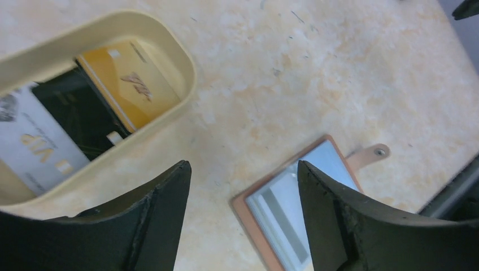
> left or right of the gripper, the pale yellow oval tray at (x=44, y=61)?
Left
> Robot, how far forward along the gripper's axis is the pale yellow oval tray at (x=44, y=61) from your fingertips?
Approximately 9.5 centimeters
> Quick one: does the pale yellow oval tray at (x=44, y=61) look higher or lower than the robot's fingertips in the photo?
Higher
